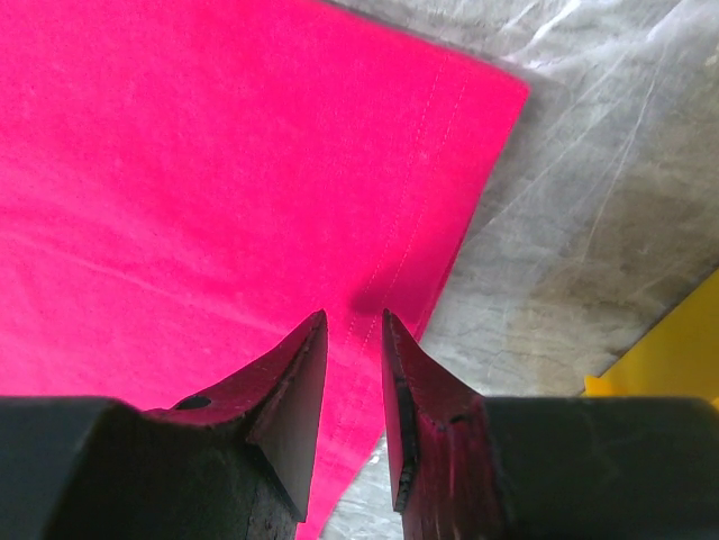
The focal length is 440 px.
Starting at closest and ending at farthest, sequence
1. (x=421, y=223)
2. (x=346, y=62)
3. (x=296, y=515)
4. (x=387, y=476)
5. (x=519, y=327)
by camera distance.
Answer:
(x=296, y=515), (x=346, y=62), (x=421, y=223), (x=519, y=327), (x=387, y=476)

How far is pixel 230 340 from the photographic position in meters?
0.203

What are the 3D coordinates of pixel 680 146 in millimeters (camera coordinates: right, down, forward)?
(85, -33, 120)

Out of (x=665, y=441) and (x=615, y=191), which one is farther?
(x=615, y=191)

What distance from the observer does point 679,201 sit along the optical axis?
5.04 inches

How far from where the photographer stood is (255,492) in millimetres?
66

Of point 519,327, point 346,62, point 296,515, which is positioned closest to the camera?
point 296,515

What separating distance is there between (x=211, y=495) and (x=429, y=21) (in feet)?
0.386

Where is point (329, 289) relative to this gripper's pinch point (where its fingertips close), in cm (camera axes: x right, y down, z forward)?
(-1.0, -1.0, 2.2)

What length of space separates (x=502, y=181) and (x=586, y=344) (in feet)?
0.244

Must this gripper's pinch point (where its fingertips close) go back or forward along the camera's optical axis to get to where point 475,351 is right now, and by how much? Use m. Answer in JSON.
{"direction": "forward", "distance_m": 0.030}

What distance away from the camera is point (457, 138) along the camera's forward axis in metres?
0.128

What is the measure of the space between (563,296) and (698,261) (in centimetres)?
4.1

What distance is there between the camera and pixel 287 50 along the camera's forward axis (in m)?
0.122

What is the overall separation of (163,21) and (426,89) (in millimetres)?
77

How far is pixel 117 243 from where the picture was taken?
18.1 cm

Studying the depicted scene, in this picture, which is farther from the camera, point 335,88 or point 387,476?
point 387,476

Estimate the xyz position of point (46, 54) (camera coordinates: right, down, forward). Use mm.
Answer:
(-101, -67, 137)

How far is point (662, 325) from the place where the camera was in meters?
0.146

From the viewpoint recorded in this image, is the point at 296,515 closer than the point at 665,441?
No

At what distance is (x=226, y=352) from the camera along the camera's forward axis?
0.209 metres

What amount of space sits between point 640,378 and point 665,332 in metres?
0.017

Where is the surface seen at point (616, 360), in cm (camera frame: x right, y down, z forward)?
(9.4, 3.5, 16.6)

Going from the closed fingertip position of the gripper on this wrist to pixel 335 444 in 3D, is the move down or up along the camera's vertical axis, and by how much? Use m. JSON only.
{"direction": "down", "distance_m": 0.076}

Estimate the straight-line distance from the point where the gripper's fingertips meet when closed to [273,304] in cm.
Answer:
4.8

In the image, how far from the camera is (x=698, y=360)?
0.121m

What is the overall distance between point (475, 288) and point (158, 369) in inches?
6.69
